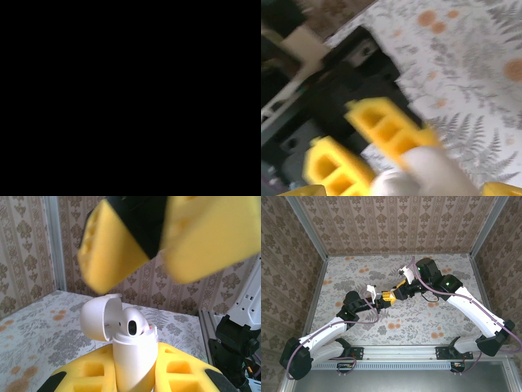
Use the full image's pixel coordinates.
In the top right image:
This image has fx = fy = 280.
How far does pixel (306,47) lie from the point of view of this shot?
=> 15.6 centimetres
The case at pixel (445,180) or pixel (451,25), which one's closer?
=> the case at pixel (445,180)
i need the depth for pixel (330,30)
=> 75.3 centimetres
If you measured from the camera, would pixel (273,192) or pixel (267,68) be closer?
=> pixel (267,68)
At what distance from the camera does pixel (505,59) appear?
=> 44.7 centimetres
